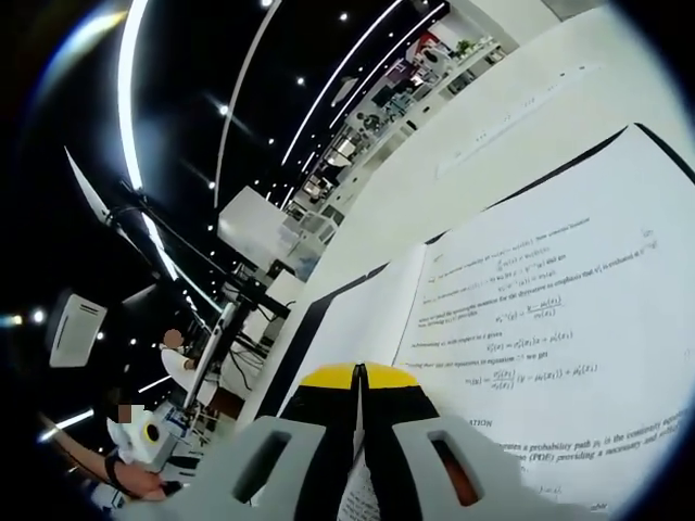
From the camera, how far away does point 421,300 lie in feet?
0.47

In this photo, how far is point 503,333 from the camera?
0.258 ft

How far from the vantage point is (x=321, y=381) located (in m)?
0.09

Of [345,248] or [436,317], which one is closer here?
[436,317]

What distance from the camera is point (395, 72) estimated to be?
3.37m

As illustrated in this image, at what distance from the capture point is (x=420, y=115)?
1.72 metres

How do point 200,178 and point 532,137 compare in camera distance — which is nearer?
point 532,137

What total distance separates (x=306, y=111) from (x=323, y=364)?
5.46 m

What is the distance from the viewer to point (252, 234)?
13.340ft

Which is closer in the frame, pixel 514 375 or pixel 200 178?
pixel 514 375

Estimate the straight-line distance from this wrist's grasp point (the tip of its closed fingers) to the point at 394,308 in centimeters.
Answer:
5.7

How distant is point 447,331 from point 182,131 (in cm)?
352.4

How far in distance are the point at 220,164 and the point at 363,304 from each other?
4.02 m

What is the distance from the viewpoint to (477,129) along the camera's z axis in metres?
0.26

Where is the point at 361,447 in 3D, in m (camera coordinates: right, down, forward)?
(0.003, 0.099, 0.096)

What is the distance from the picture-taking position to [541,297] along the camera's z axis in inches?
2.80

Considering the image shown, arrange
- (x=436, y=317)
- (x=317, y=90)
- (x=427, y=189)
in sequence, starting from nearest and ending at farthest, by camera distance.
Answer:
(x=436, y=317), (x=427, y=189), (x=317, y=90)

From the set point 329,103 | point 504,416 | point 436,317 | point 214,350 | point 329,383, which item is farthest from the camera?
point 329,103

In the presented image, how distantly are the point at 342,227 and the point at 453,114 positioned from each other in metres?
0.45

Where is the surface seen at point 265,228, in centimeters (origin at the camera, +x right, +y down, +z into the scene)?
(-176.4, -72.2, 421.3)

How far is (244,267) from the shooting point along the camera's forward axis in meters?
4.83

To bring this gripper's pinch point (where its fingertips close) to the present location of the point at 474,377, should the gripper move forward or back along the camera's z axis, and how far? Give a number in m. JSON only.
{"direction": "back", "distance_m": 0.048}

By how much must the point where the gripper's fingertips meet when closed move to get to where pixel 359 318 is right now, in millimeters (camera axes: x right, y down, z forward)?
(0, -12, 85)

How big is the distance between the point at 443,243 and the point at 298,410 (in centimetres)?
14.4

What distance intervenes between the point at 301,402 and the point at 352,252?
1.130 ft

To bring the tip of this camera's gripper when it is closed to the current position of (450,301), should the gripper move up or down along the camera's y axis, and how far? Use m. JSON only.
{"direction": "up", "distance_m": 0.042}

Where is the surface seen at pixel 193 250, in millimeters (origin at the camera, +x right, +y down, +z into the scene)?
(-444, -42, 516)
